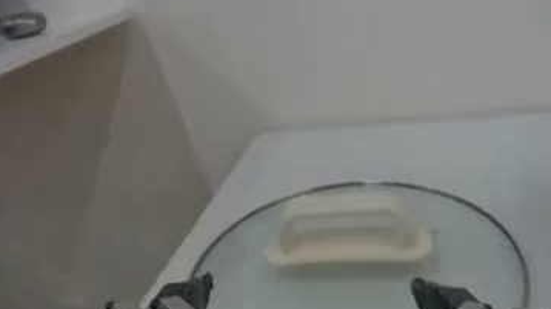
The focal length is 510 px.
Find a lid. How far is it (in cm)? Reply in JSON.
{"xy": [314, 265], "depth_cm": 43.4}
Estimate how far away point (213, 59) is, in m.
0.720
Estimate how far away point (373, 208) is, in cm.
39.0
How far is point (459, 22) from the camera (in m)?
0.625
